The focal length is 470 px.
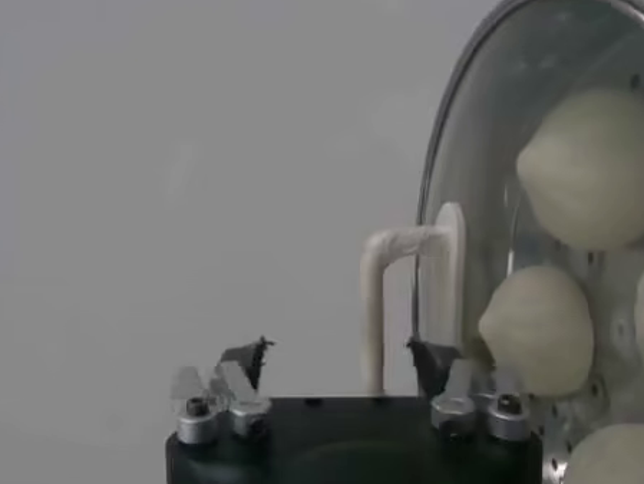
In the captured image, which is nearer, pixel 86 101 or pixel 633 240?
pixel 633 240

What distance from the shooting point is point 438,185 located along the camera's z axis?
32.4 centimetres

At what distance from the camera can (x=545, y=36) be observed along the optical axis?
0.227m

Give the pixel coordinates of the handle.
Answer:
[373, 306]

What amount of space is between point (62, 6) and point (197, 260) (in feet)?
1.005

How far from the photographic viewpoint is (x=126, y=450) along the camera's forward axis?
19.28 inches

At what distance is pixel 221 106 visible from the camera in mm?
508

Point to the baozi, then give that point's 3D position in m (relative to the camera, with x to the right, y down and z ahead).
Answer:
(593, 170), at (0.137, -0.036, 0.239)

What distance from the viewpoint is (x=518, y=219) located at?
311 mm

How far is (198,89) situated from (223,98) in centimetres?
2.7

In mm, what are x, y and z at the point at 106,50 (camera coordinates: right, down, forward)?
(-229, -202, 495)

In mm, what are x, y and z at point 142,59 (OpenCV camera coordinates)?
(-192, -194, 498)

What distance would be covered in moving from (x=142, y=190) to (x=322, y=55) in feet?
0.808

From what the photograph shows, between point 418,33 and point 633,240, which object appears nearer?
point 633,240

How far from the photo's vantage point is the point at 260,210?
1.644 feet

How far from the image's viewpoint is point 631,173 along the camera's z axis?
233 mm

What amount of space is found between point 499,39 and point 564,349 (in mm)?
163

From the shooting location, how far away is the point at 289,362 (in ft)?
1.632
